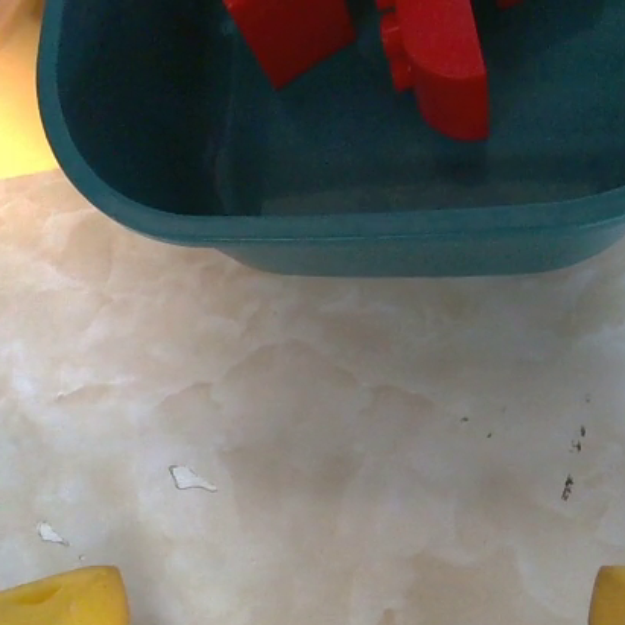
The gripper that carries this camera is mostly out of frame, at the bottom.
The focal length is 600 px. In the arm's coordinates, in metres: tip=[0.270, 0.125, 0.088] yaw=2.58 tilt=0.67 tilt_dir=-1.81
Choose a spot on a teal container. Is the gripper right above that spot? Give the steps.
Teal container: pixel (624, 99)
Spot straight below the gripper: (425, 545)
Offset right in the image ≈ 0.061 m
Offset up in the image ≈ 0.126 m
Image right, in the arm's axes = (cos(yaw), sin(yaw)) = (cos(2.58), sin(2.58)) = (-0.846, 0.533)
Image up, in the arm's axes = (-sin(yaw), cos(yaw)) = (-0.533, -0.846)
Move = offset right × image right + offset up × image up = 0.061 × (-0.846, 0.533) + 0.126 × (-0.533, -0.846) = (-0.119, -0.074) m
Target = tip + move = (0.270, 0.125) + (-0.119, -0.074) = (0.151, 0.051) m
Distance to move = √((-0.119)² + (-0.074)²) = 0.140 m
Lined up (within 0.02 m)? 0.140 ≥ 0.02, so no
